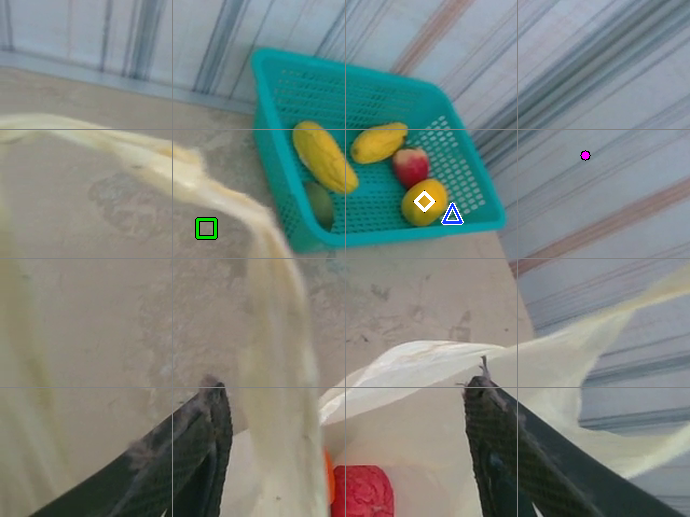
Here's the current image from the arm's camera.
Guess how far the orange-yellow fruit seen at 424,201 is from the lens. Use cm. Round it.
62 centimeters.
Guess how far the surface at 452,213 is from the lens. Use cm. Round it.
67 centimeters.
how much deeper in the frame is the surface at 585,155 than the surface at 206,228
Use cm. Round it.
24 centimeters.
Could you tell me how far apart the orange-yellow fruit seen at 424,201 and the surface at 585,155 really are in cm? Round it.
32 centimeters.
